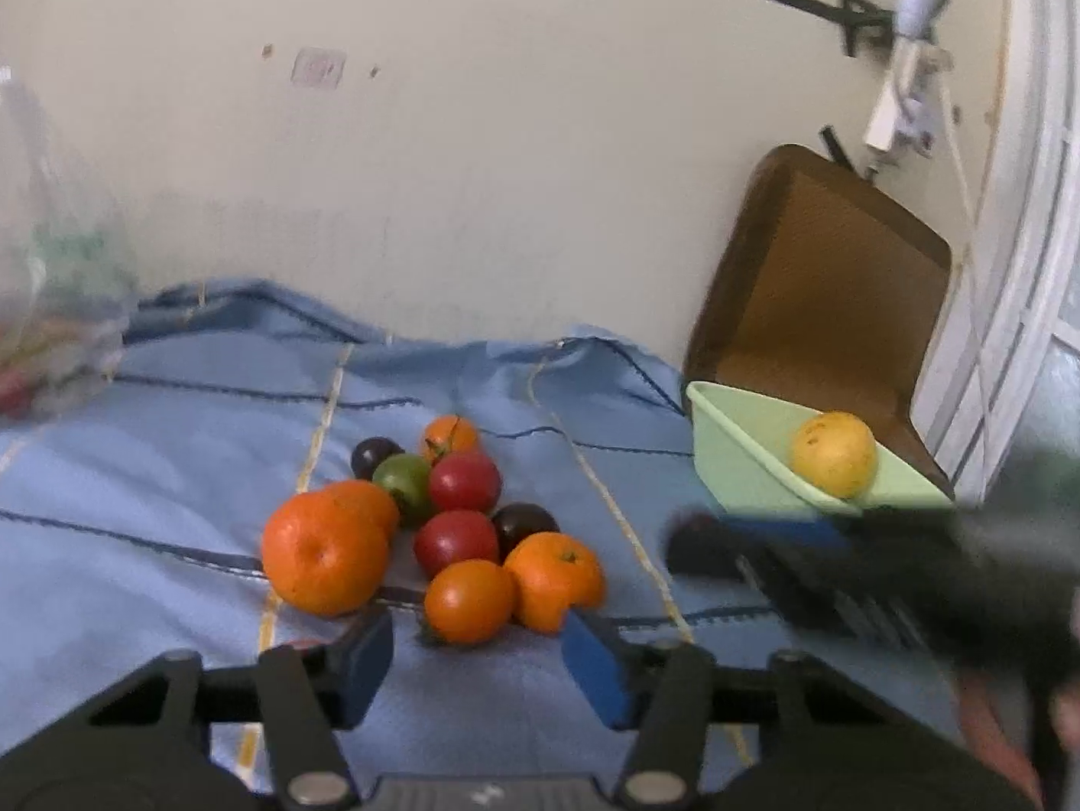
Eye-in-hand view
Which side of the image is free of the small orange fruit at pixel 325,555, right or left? right
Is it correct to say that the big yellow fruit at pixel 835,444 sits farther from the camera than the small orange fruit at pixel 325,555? yes
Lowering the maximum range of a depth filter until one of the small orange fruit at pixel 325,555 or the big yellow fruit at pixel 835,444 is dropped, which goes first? the big yellow fruit
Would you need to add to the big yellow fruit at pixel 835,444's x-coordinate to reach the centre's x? no
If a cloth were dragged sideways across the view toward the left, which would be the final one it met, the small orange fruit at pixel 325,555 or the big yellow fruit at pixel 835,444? the small orange fruit
